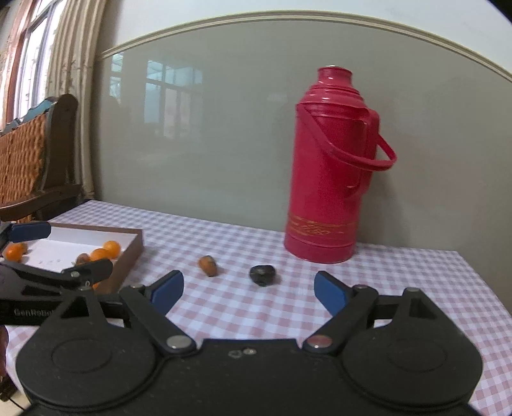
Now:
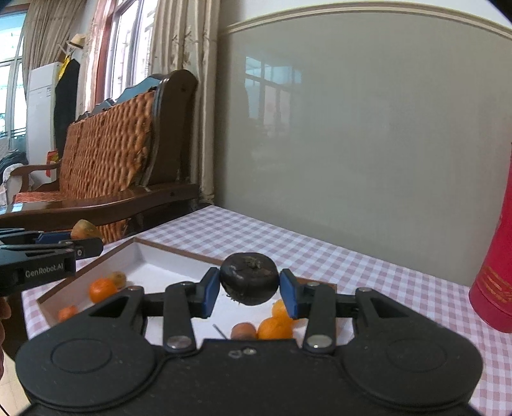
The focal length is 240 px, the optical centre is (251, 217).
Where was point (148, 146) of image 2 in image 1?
[43, 158]
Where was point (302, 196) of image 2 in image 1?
[149, 182]
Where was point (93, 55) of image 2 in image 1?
[5, 74]
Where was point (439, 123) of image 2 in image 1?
[241, 108]
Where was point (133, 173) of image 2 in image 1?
[33, 181]
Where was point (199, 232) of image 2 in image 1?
[78, 218]
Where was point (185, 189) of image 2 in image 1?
[70, 189]
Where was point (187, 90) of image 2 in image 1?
[70, 110]
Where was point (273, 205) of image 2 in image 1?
[132, 193]
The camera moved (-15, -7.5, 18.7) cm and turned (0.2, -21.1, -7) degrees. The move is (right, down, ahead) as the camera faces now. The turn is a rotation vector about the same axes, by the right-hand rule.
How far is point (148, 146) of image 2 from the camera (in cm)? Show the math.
In image 1: (43, 158)
Lens distortion: too large to triangulate
Depth ~ 58.3 cm
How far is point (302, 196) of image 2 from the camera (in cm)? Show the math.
In image 1: (149, 182)
Lens distortion: too large to triangulate
Depth ~ 55.2 cm
